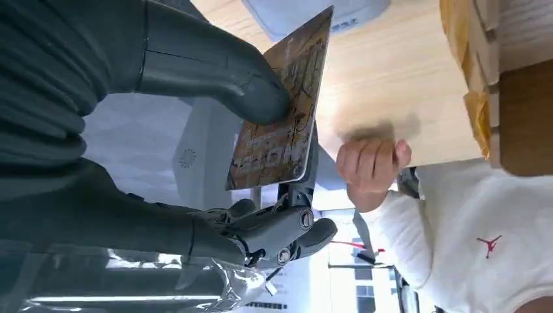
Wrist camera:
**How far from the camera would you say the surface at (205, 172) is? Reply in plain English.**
I'd say 47.3 inches.

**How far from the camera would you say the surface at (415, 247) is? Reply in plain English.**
I'd say 25.6 inches.

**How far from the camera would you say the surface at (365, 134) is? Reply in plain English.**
I'd say 16.9 inches.

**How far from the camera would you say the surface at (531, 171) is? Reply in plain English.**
I'd say 5.7 inches.

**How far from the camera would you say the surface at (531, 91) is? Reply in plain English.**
I'd say 6.1 inches.

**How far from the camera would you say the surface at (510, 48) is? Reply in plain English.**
I'd say 6.0 inches.

